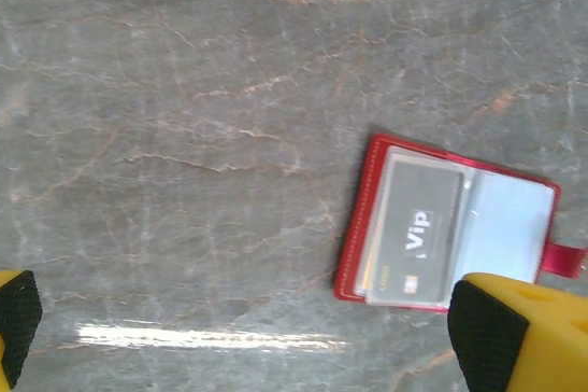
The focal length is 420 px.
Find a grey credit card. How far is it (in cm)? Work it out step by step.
Location: (424, 190)
Endpoints: (404, 302), (427, 161)
Apparent size = sqrt((427 - 404)**2 + (302 - 161)**2) = 143 px
Actual size ~ 9.0 cm
Distance from the camera = focal length * actual size / apparent size = 420 * 9.0 / 143 = 26.4 cm
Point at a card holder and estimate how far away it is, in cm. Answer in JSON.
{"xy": [439, 217], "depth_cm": 26.9}
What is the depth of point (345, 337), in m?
0.267
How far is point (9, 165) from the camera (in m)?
0.214
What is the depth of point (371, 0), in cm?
25.9
